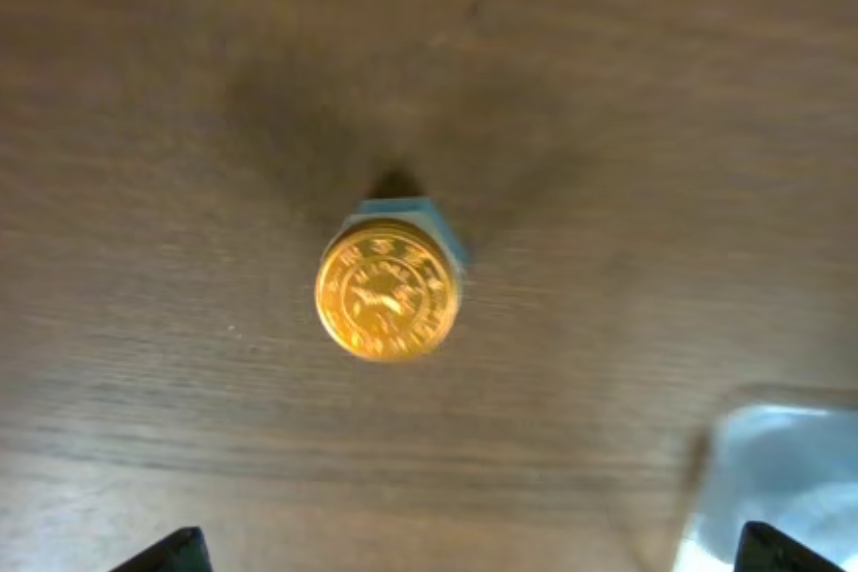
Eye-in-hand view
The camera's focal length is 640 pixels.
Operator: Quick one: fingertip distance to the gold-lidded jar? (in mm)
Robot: 93
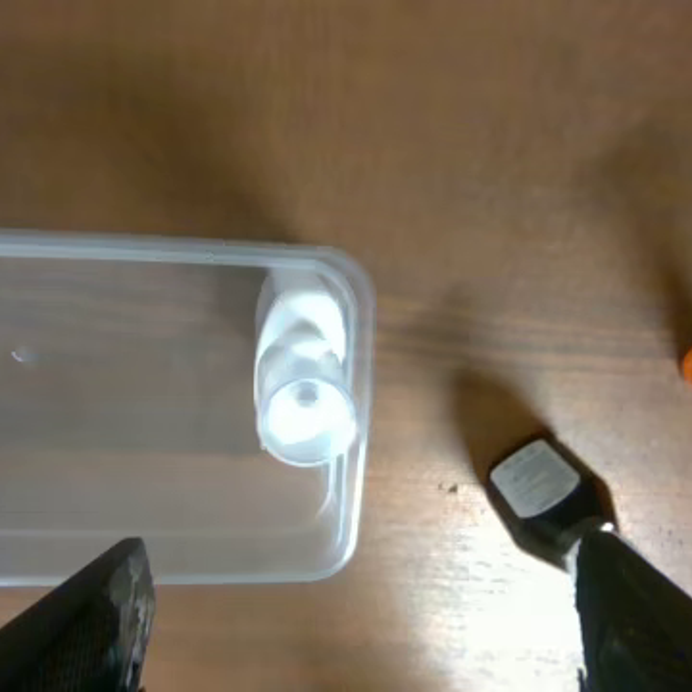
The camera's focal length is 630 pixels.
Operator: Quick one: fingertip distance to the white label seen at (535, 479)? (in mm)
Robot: 247
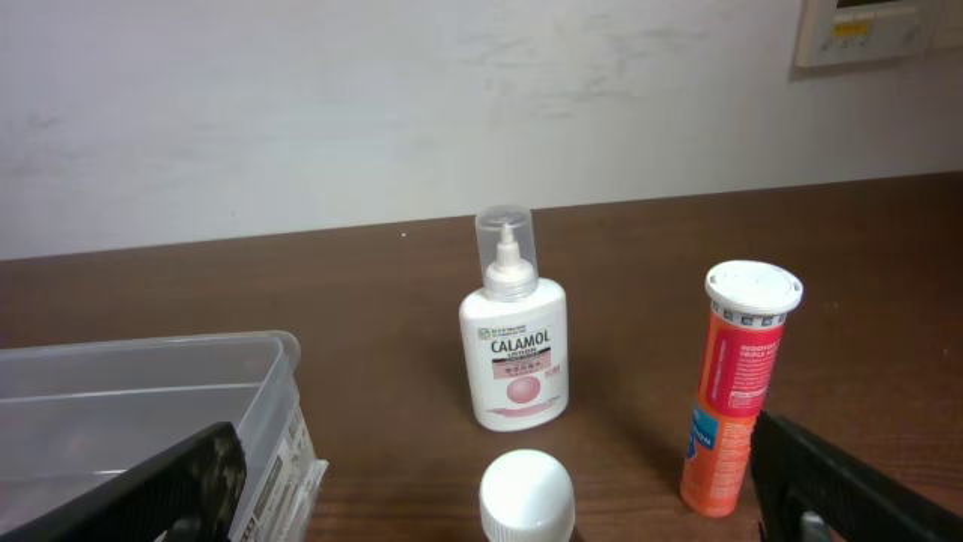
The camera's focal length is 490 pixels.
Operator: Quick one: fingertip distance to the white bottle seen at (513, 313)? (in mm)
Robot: 178
